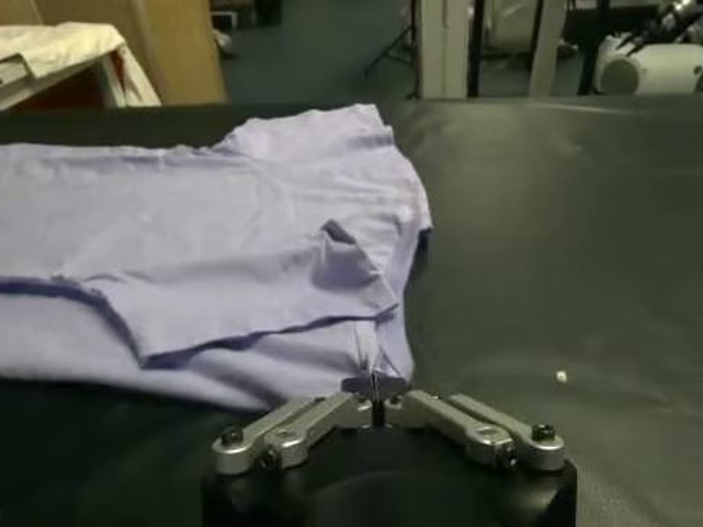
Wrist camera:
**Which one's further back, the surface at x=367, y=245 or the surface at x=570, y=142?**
The surface at x=570, y=142 is deeper.

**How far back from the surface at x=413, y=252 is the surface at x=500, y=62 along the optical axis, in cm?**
268.9 centimeters, approximately.

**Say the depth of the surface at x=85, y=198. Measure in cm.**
I'd say 44.1 centimeters.

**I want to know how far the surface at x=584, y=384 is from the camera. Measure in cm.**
I'd say 24.2 centimeters.

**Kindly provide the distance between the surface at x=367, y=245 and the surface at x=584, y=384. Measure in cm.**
Somewhere around 16.5 centimeters.

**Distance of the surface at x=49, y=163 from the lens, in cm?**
51.0 centimeters or so.

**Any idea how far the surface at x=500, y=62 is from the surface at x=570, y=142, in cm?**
My estimate is 292.0 centimeters.

